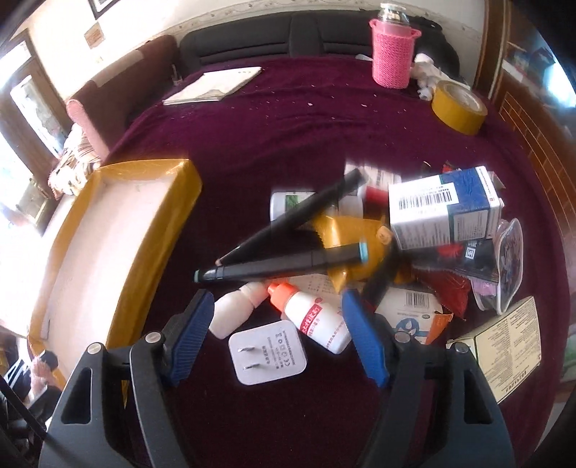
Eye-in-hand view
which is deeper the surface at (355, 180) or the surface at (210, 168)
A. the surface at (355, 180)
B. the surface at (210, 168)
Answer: B
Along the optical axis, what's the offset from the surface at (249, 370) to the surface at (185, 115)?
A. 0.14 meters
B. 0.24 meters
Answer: B
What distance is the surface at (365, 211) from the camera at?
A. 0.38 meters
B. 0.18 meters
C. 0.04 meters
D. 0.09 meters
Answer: B
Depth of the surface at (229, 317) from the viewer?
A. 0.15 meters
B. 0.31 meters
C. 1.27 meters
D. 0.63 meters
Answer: A
